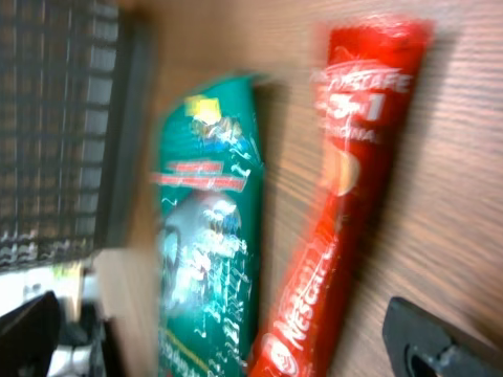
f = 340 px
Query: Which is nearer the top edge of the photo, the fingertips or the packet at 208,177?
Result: The packet at 208,177
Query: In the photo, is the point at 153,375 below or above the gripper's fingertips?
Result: Below
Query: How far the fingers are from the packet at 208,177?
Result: About 12.4 cm
